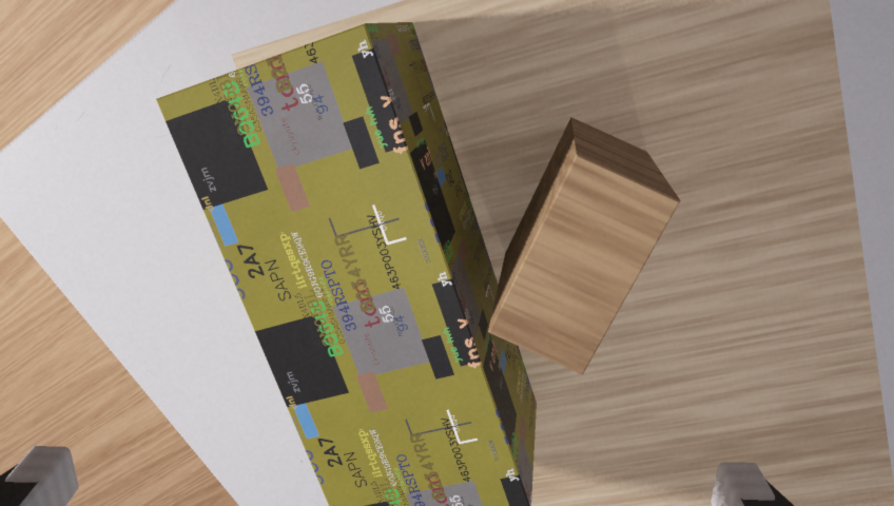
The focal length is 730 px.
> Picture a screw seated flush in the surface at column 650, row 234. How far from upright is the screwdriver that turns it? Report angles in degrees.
0°.
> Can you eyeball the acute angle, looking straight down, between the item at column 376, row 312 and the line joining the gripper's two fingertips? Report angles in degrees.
71°.
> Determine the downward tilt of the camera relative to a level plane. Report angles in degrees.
70°.
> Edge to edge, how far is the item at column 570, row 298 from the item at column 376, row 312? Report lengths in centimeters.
1.0 centimeters.
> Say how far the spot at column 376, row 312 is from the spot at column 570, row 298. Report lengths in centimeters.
9.4 centimeters.
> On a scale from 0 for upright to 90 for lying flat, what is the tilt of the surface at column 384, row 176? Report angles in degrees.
90°.
